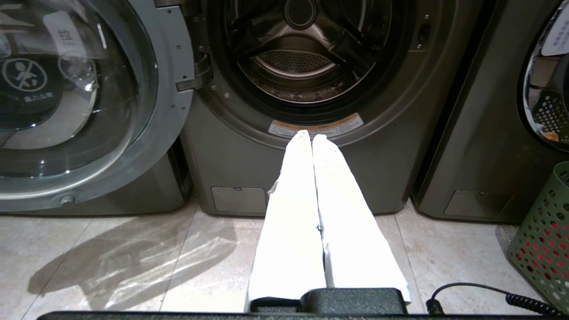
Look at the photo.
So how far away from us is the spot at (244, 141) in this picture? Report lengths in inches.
29.1
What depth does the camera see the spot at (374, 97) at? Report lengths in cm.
70.2
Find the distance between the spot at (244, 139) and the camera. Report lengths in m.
0.736
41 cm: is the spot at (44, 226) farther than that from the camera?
yes
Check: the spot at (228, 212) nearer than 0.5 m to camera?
no
